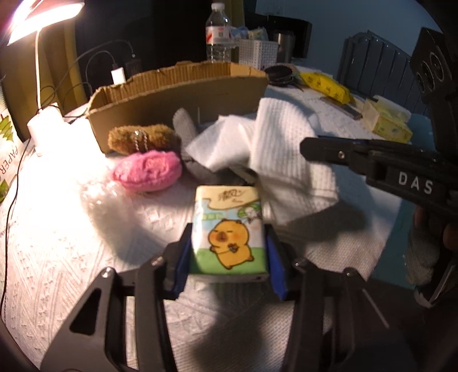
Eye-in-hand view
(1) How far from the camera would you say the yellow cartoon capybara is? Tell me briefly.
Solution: About 3.9 inches.
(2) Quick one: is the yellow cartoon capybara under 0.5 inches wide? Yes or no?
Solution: No.
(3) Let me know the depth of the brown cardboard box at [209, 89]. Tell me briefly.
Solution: About 7.8 inches from the camera.
